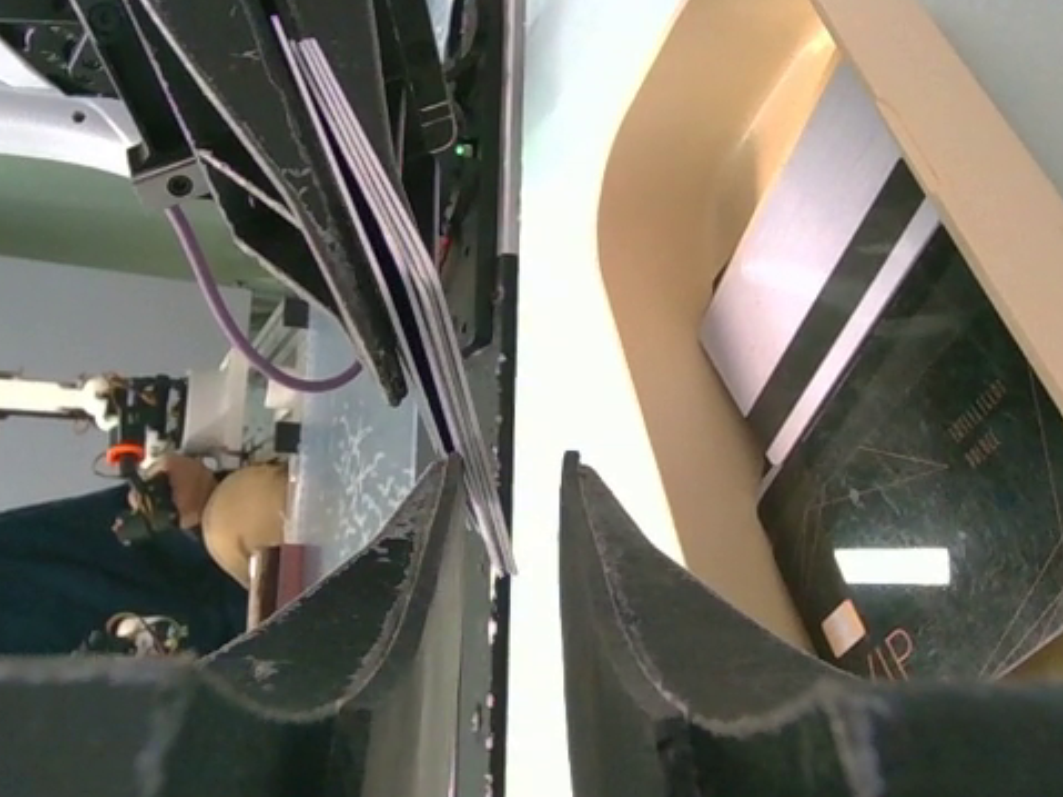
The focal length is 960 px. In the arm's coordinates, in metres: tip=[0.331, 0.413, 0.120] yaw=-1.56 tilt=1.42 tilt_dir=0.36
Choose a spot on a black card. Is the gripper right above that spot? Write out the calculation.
Black card: pixel (950, 502)
Spot straight below the gripper: (923, 513)
Error right in the picture ≈ 0.007 m
Error up in the picture ≈ 0.001 m
Picture right, in the arm's axes = (cos(yaw), sin(yaw)) = (cos(-1.56), sin(-1.56)) = (0.011, -1.000)
Picture up, in the arm's axes = (-sin(yaw), cos(yaw)) = (1.000, 0.011)
Move = error right × picture right + error up × picture up = 0.007 × (0.011, -1.000) + 0.001 × (1.000, 0.011) = (0.001, -0.007) m
New position = tip + move = (0.331, 0.413) + (0.001, -0.007) = (0.332, 0.406) m
Length of the move = √(0.001² + (-0.007)²) = 0.007 m
Lined up (within 0.02 m)? 0.007 < 0.02, so yes
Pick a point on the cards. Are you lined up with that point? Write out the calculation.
Cards: pixel (400, 216)
Spot straight below the gripper: (923, 513)
Error right in the picture ≈ -0.022 m
Error up in the picture ≈ 0.052 m
Picture right, in the arm's axes = (cos(yaw), sin(yaw)) = (cos(-1.56), sin(-1.56)) = (0.011, -1.000)
Picture up, in the arm's axes = (-sin(yaw), cos(yaw)) = (1.000, 0.011)
Move = error right × picture right + error up × picture up = -0.022 × (0.011, -1.000) + 0.052 × (1.000, 0.011) = (0.052, 0.023) m
New position = tip + move = (0.331, 0.413) + (0.052, 0.023) = (0.383, 0.436) m
Length of the move = √(0.052² + 0.023²) = 0.057 m
Lined up (within 0.02 m)? 0.057 ≥ 0.02, so no
